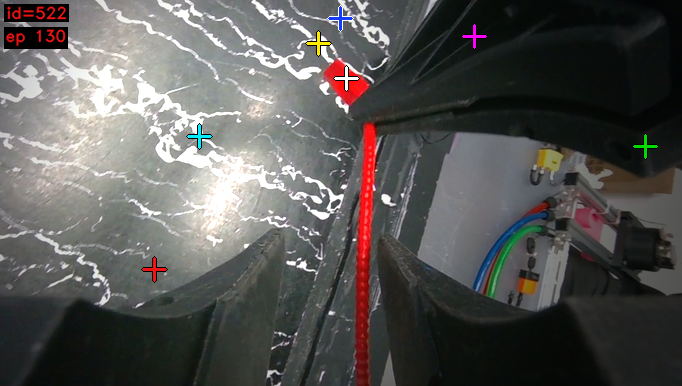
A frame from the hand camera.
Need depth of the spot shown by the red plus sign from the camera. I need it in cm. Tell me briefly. Depth: 32.3 cm.
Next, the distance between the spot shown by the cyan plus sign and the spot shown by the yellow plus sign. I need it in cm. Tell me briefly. Roughly 18.6 cm in a straight line.
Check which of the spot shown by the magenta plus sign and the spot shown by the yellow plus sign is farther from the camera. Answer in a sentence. The spot shown by the yellow plus sign is farther.
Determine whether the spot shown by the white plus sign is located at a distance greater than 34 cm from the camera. Nope.
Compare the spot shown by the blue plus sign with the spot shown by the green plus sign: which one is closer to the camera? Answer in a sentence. The spot shown by the green plus sign is in front.
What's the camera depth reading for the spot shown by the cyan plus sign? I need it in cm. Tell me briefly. Somewhere near 34.5 cm.
